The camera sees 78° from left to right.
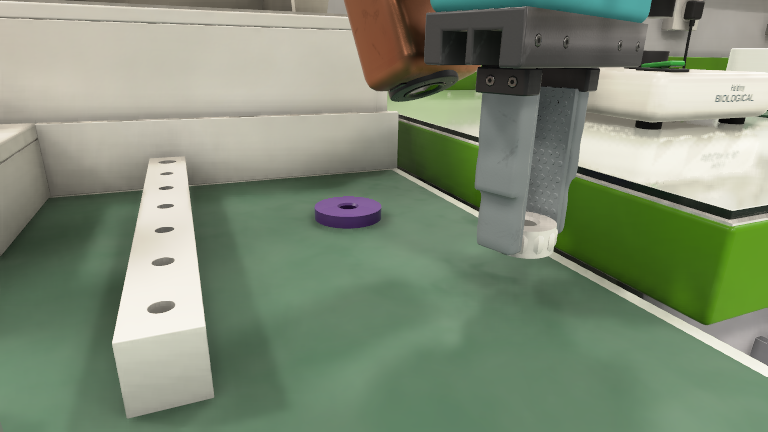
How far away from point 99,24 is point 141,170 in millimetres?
121

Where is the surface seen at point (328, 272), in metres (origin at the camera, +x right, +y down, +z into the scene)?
(-0.031, 0.032, 0.268)

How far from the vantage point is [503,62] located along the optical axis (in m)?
0.170

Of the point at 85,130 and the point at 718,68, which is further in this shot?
the point at 718,68

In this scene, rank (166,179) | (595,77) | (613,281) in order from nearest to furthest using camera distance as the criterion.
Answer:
1. (595,77)
2. (613,281)
3. (166,179)

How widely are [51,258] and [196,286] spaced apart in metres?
0.153

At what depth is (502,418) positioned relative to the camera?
16.3cm

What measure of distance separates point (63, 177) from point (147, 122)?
0.265 ft

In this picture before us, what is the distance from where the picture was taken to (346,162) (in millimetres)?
487

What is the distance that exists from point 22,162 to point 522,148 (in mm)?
344

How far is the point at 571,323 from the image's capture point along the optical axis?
22.1cm

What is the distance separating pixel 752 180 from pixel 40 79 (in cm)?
51.1

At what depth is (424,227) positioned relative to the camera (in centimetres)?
33.9

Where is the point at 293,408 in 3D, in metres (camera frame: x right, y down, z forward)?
(-0.032, 0.067, 0.166)

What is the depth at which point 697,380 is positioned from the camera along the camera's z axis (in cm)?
18.4

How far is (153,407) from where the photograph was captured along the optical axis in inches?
6.37

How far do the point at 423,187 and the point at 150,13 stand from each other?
10.82 inches

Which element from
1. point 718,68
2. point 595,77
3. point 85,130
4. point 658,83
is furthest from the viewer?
point 718,68

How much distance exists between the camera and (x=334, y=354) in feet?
0.641

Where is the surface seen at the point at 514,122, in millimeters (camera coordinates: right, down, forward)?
(55, -39, 200)

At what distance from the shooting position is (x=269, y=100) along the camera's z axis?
45.2cm

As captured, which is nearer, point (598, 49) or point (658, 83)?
point (598, 49)

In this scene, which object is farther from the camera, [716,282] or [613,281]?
[613,281]
